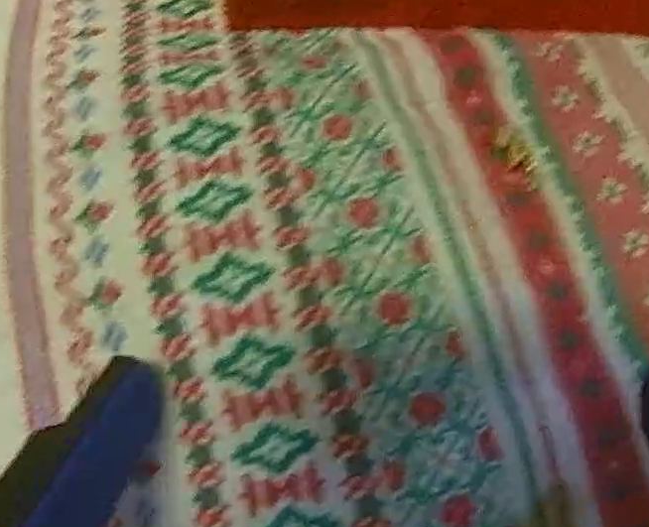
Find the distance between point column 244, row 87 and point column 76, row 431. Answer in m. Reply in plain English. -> Straight-line distance, point column 244, row 87 to point column 76, row 431: 0.092 m.
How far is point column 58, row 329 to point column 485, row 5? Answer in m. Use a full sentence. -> Measured in 3D, the distance from point column 58, row 329 to point column 485, row 5 is 0.134 m.
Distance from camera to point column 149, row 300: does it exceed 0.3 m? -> No
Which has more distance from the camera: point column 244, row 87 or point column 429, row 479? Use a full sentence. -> As for point column 429, row 479 and point column 244, row 87, the farther away is point column 244, row 87.
